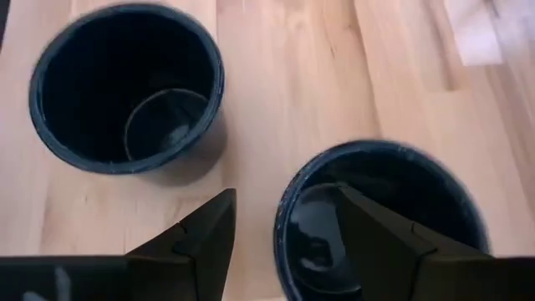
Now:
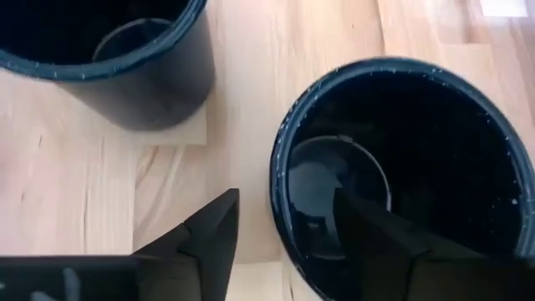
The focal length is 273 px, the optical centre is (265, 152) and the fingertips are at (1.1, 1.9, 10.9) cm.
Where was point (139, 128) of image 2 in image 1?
[165, 185]
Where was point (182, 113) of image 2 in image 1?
[202, 170]
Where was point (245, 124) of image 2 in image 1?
[254, 176]
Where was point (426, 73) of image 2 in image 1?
[395, 151]
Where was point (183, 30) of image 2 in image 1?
[207, 124]
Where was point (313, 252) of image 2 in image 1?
[318, 289]
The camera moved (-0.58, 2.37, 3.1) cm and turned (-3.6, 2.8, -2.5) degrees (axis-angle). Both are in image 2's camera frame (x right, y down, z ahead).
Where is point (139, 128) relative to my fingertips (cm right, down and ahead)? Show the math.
Match in image 1: (165, 185)
Lens distortion: small
Corrected for the turn = (165, 185) rotated by (3.6, -2.8, 2.5) degrees = (149, 163)
Shift in y = 163 - 128 = 35 px
Pixels from centre = 163 - 152 = 11 px
Depth = (focal length * move down - pixels from centre * move ahead) / shift = (273 * 2.37 - 11 * 3.1) / 35 = (647.01 - 34.1) / 35 = 612.91 / 35 = 17.5 cm
Right of the camera = (x - centre x) * depth / focal length = (139 - 265) * 17.5 / 273 = -8.1 cm
Down from the camera = (y - centre y) * depth / focal length = (128 - 152) * 17.5 / 273 = -1.5 cm
Offset = (right, down, depth) - fingertips = (-8.1, -1.5, 17.5) - (1.1, 1.9, 10.9) = (-9.2, -3.4, 6.6) cm
Between the fingers? no
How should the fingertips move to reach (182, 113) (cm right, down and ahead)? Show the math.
Match in image 1: (202, 170)
Lens distortion: small
Corrected for the turn = (202, 170) rotated by (3.6, -2.8, 2.5) degrees = (188, 150)
Shift in y = 150 - 113 = 37 px
Pixels from centre = 150 - 152 = -2 px
Depth = (focal length * move down - pixels from centre * move ahead) / shift = (273 * 2.37 - (-2) * 3.1) / 37 = (647.01 - (-6.2)) / 37 = 653.21 / 37 = 17.7 cm
Right of the camera = (x - centre x) * depth / focal length = (182 - 265) * 17.7 / 273 = -5.4 cm
Down from the camera = (y - centre y) * depth / focal length = (113 - 152) * 17.7 / 273 = -2.5 cm
Offset = (right, down, depth) - fingertips = (-5.4, -2.5, 17.7) - (1.1, 1.9, 10.9) = (-6.5, -4.4, 6.8) cm
Between the fingers? no
